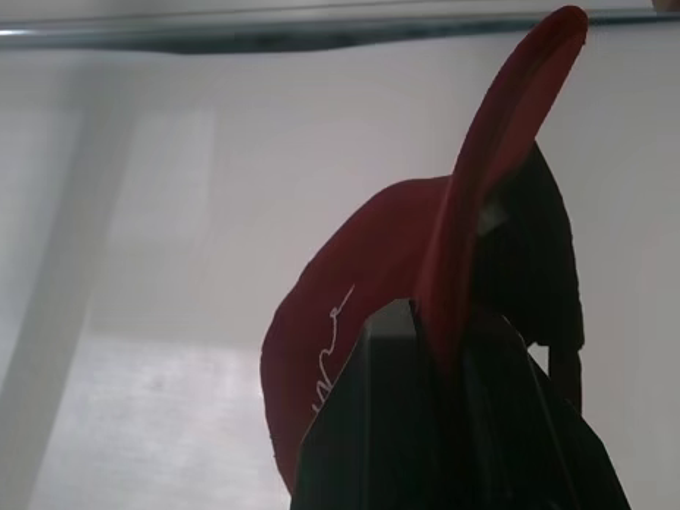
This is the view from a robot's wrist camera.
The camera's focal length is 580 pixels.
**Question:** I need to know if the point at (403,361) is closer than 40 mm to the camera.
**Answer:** no

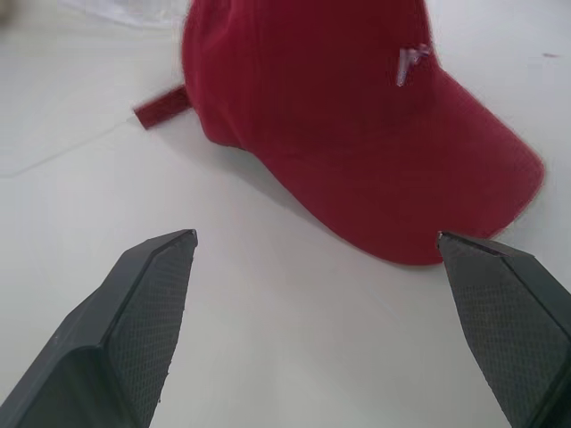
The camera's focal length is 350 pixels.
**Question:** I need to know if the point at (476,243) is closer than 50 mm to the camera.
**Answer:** no

